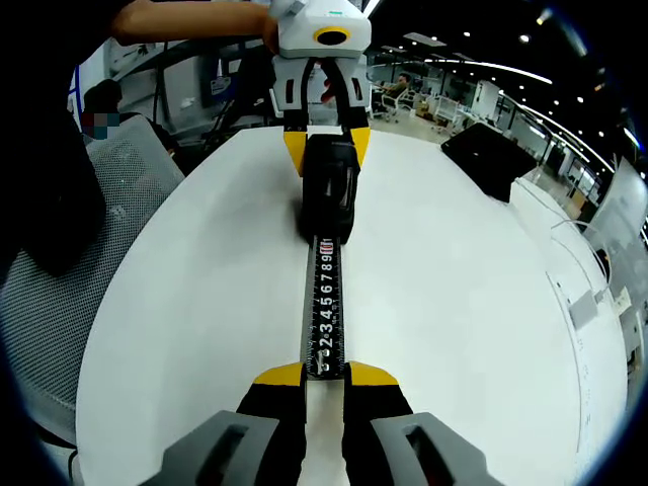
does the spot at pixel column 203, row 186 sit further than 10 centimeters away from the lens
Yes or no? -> yes
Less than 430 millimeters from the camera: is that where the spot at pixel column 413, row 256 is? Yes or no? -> yes
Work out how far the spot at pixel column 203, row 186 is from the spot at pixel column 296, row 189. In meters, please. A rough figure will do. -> 0.15 meters
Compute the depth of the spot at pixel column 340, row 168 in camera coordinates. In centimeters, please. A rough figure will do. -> 16 centimeters
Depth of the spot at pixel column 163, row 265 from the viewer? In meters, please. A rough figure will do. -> 0.17 meters
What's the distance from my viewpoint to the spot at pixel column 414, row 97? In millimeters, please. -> 3669 millimeters
